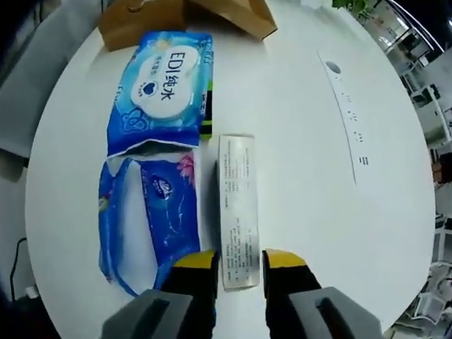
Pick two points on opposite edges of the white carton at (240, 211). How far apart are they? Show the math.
True span ~ 2.8 cm
Edges: (220, 212), (257, 211)
Span in pixels = sqrt((257 - 220)**2 + (212 - 211)**2) = 37 px
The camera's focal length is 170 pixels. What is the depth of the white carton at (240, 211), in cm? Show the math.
Distance = focal length * true span / span in pixels = 170 * 2.8 / 37 = 12.9 cm
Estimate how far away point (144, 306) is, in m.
0.044
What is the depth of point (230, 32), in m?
0.238
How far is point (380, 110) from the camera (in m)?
0.288
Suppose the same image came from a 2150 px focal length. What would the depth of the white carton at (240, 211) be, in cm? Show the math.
Distance = focal length * true span / span in pixels = 2150 * 2.8 / 37 = 162.7 cm
